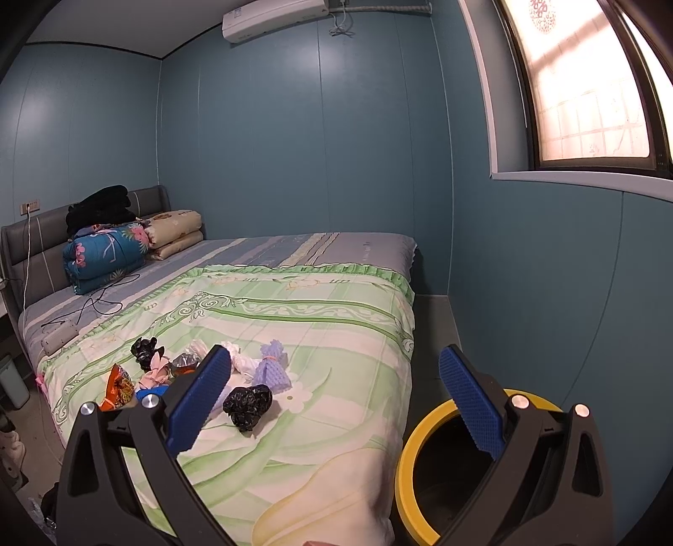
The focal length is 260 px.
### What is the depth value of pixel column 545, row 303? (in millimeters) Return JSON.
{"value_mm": 430}

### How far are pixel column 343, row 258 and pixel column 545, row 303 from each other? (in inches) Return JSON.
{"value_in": 35.3}

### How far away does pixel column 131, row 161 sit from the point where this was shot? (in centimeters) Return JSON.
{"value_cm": 176.5}

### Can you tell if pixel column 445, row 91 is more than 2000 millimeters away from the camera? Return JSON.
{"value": false}

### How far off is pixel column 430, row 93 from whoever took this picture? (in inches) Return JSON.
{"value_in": 53.1}

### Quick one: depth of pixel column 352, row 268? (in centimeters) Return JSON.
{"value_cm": 103.4}

